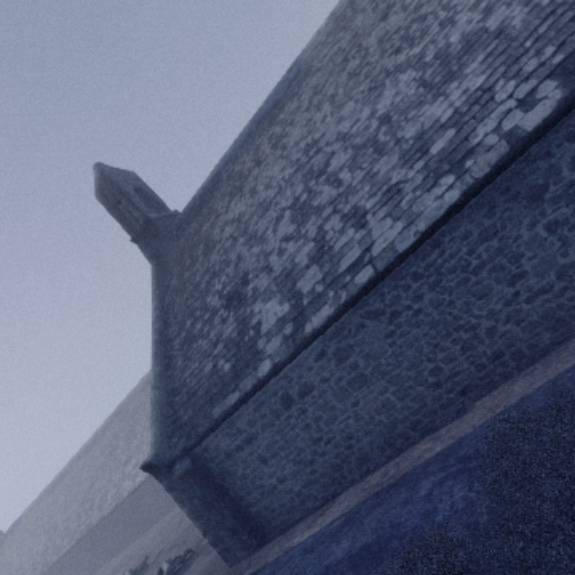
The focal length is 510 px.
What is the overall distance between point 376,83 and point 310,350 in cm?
627

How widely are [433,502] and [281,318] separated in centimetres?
490

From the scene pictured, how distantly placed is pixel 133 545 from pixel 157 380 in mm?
27490

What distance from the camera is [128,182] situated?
18.8 metres

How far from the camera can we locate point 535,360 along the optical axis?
31.0ft

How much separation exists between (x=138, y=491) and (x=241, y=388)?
29472 mm

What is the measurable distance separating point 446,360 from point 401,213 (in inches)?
111

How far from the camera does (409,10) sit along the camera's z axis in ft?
40.2

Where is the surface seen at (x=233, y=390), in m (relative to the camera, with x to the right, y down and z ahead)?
(-1.30, 2.38, 11.80)

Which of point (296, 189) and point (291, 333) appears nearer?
point (291, 333)

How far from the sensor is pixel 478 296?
9489mm

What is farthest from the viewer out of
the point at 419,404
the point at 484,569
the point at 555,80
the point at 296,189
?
the point at 296,189

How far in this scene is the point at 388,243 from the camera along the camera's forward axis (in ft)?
32.3

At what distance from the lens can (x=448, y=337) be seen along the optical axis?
32.3 feet

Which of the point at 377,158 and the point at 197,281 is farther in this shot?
the point at 197,281

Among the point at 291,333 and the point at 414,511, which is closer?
the point at 414,511

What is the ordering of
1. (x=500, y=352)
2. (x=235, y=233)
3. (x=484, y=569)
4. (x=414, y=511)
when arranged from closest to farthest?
(x=484, y=569) < (x=414, y=511) < (x=500, y=352) < (x=235, y=233)

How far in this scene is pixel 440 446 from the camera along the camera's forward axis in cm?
941

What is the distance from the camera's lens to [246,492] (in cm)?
1231

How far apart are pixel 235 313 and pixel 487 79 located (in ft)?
24.0

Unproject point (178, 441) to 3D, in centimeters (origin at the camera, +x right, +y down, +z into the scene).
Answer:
(-284, 393, 1281)

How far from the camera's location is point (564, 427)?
6.01m

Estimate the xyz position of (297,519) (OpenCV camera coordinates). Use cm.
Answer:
(15, 528, 1188)
